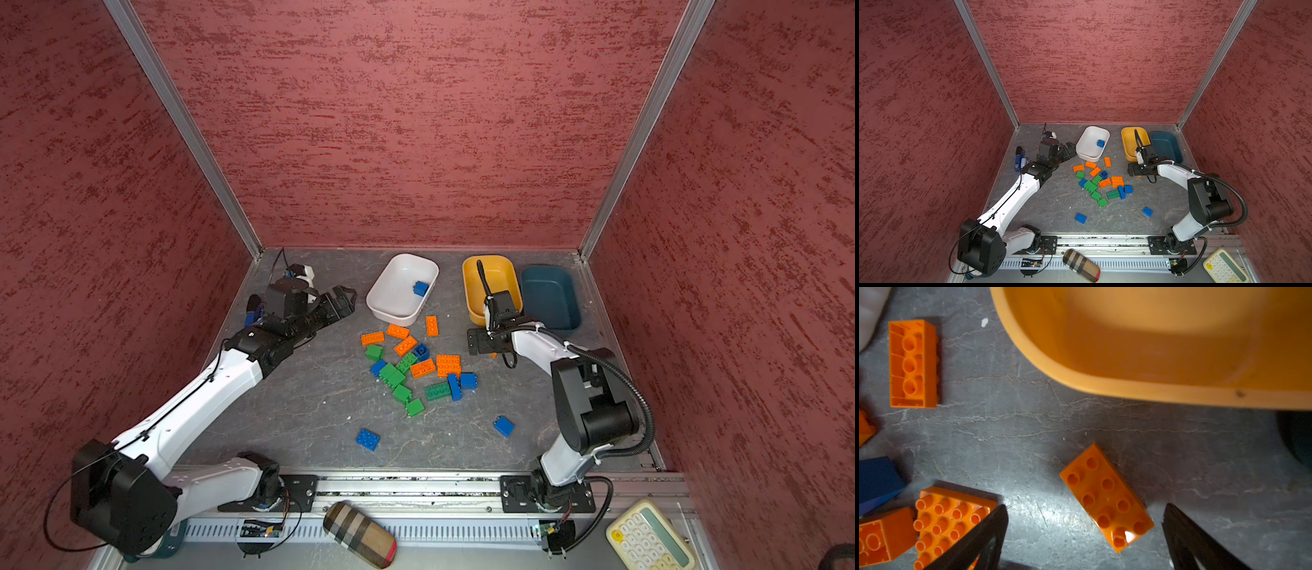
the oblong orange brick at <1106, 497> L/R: Right
